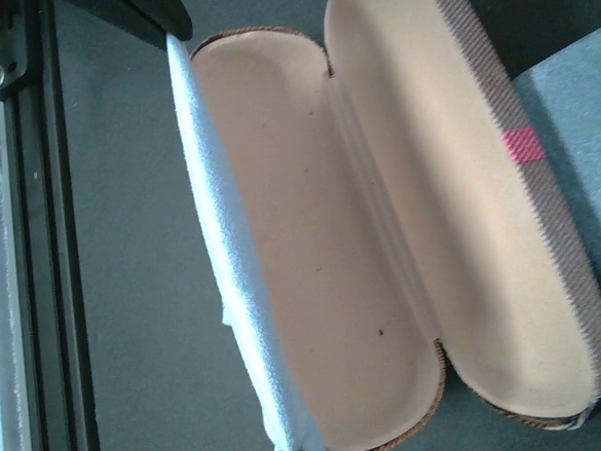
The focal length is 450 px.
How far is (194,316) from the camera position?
221 millimetres

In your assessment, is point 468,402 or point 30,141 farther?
point 30,141

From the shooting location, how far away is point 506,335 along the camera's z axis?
0.142 meters

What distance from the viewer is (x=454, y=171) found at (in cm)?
14.3

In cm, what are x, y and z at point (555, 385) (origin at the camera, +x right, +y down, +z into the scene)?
(6.7, 4.2, 11.9)

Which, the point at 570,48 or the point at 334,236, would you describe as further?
the point at 334,236

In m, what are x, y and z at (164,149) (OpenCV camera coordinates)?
(-0.072, -0.040, 0.234)

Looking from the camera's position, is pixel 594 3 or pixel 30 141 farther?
pixel 30 141

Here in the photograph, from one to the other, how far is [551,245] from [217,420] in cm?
17.1

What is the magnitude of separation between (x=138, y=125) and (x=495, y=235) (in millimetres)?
195

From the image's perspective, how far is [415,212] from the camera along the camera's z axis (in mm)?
160

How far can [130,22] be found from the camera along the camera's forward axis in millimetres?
113

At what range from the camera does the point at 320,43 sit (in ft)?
0.632

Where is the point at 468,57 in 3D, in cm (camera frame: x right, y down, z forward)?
(4.4, -4.4, 11.6)

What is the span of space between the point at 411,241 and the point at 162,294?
0.447 ft

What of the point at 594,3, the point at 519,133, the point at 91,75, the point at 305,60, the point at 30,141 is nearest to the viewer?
the point at 519,133

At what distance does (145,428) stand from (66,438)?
7.2 centimetres

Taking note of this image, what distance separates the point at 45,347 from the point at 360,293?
0.731 ft

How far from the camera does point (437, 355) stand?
6.15 inches

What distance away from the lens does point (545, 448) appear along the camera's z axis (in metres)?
0.148

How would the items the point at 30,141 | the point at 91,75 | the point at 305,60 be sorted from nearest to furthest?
the point at 305,60
the point at 91,75
the point at 30,141

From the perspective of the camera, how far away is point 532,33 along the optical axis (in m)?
0.154

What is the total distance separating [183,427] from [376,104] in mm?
180
